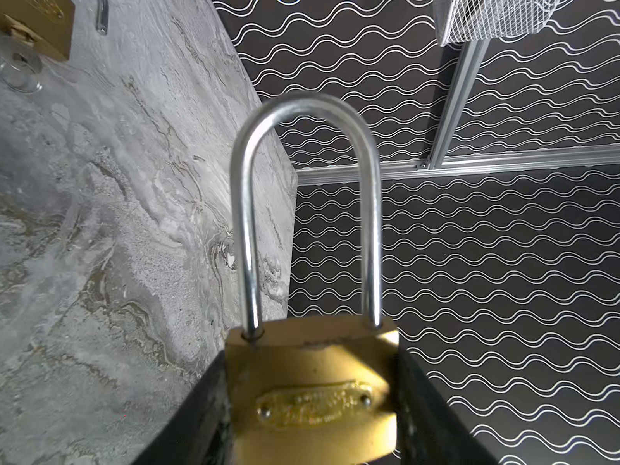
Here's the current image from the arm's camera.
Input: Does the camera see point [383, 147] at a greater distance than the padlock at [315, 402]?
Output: Yes.
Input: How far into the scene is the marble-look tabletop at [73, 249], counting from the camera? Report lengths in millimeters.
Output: It's about 193 mm away.
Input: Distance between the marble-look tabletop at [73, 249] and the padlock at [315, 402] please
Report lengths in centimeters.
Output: Estimated: 20 cm.
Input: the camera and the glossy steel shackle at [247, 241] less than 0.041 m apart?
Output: No.
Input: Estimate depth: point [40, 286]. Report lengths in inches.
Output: 7 in, roughly.
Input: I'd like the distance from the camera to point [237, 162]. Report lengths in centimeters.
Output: Somewhere near 8 cm.
